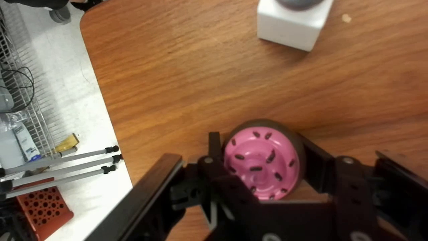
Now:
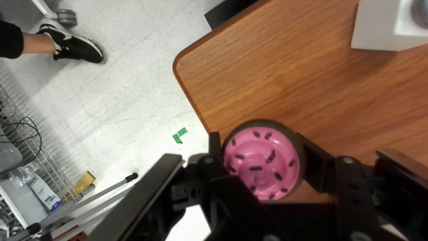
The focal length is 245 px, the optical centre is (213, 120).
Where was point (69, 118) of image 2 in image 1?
[66, 78]
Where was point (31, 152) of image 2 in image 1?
[23, 102]
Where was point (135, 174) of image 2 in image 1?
[115, 147]
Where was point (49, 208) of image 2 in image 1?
[28, 159]
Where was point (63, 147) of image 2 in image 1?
[55, 104]
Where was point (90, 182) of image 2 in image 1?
[73, 144]
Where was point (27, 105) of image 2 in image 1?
[31, 57]
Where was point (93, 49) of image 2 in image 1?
hidden
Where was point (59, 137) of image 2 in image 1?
[53, 94]
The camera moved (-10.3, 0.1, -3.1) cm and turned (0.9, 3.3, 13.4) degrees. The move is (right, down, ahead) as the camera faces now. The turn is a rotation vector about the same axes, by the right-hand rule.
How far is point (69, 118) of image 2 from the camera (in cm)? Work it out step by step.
Match in image 1: (66, 78)
Lens distortion: small
With the camera's turn undone = (66, 78) rotated by (-0.9, -3.3, -13.4) degrees = (41, 119)
Parallax in x = 41 − 69 = -28 px
Pixels from centre = 41 − 213 = -172 px
Depth = (focal length × move right − pixels from centre × move ahead) / parallax = (245 × (-10.3) − (-172) × (-3.1)) / (-28) = (-2523.5 − 533.2) / (-28) = -3056.7 / (-28) = 109.2 cm
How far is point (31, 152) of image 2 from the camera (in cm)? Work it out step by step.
Match in image 1: (23, 102)
Lens distortion: small
With the camera's turn undone = (23, 102) rotated by (-0.9, -3.3, -13.4) degrees = (1, 153)
Parallax in x = 1 − 31 = -30 px
Pixels from centre = 1 − 213 = -212 px
Depth = (focal length × move right − pixels from centre × move ahead) / parallax = (245 × (-10.3) − (-212) × (-3.1)) / (-30) = (-2523.5 − 657.2) / (-30) = -3180.7 / (-30) = 106.0 cm
